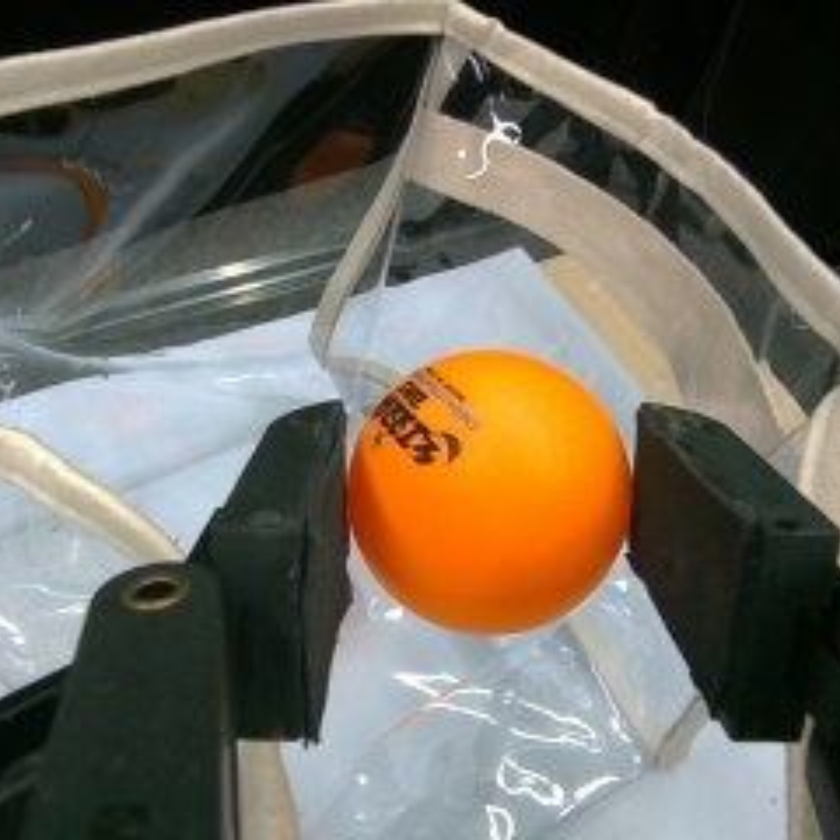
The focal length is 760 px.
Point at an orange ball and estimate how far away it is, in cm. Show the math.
Position in the image: (488, 470)
Edges: (366, 431), (614, 554)
Apparent size = sqrt((614 - 366)**2 + (554 - 431)**2) = 277 px
Real size ~ 3.4 cm
Depth = focal length * real size / apparent size = 760 * 3.4 / 277 = 9.3 cm
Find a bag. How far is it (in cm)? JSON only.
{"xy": [61, 257], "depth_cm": 22.1}
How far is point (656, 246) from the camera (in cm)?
23.7
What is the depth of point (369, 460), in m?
0.090
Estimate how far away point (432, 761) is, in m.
0.279
